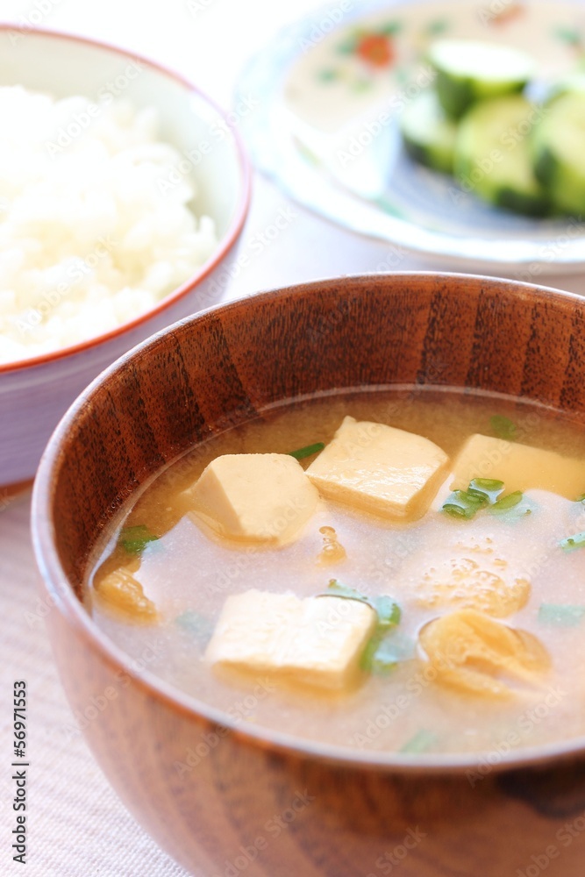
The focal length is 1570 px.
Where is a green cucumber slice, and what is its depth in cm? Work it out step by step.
Position in the image: (501, 154)
Edges: (489, 100), (513, 210)
Size in the image = sqrt((513 - 489)**2 + (210 - 100)**2) = 113 px
Actual size ~ 2.6 cm
Distance = focal length * actual size / size in the image = 1570 * 2.6 / 113 = 36.1 cm
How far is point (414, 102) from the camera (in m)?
0.40
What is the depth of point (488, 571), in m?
0.23
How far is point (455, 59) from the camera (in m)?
0.39
